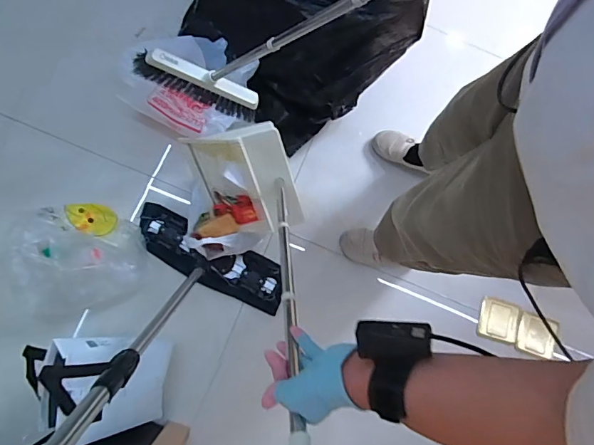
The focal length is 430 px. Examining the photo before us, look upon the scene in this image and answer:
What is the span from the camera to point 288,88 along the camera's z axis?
1.218 metres

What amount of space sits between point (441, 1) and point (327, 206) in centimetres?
75.1

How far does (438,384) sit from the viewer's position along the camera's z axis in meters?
0.392

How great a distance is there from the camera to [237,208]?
107.5cm

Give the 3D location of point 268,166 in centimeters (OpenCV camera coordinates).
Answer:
(-6.2, -12.4, 95.7)

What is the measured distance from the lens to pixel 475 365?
0.382m

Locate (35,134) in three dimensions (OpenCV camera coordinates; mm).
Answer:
(-735, -248, 1262)

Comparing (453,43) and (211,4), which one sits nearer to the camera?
(211,4)

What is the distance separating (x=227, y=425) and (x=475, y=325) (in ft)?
2.494

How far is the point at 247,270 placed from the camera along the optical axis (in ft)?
4.000

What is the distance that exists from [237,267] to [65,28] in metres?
1.450

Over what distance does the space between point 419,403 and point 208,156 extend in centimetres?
77.5

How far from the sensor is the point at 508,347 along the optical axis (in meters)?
1.229

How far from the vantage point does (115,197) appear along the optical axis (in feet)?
4.506

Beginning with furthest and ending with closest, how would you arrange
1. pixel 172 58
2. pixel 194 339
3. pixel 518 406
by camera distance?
1. pixel 194 339
2. pixel 172 58
3. pixel 518 406

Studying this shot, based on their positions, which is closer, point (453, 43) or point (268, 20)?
point (268, 20)

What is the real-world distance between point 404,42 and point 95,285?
38.91 inches

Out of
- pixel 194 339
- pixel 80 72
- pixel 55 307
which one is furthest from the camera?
pixel 80 72

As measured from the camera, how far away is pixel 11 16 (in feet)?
6.210

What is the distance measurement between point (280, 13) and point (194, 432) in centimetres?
110.7

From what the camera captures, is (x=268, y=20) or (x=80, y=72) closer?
(x=268, y=20)

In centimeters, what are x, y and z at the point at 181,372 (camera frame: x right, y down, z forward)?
(-30.9, 40.3, 119.3)

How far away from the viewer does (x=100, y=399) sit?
1.813 feet
